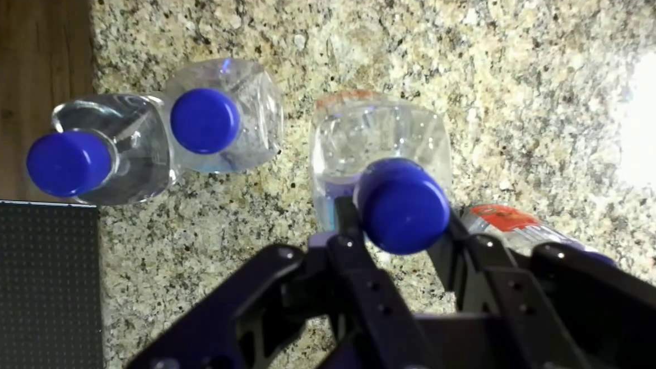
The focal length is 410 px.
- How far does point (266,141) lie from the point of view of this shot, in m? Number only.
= 0.229
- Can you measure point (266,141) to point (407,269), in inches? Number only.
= 9.1
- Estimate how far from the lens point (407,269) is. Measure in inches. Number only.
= 15.8
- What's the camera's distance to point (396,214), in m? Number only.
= 0.139
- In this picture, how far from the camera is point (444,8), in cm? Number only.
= 35.5
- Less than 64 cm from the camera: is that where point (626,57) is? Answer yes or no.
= yes
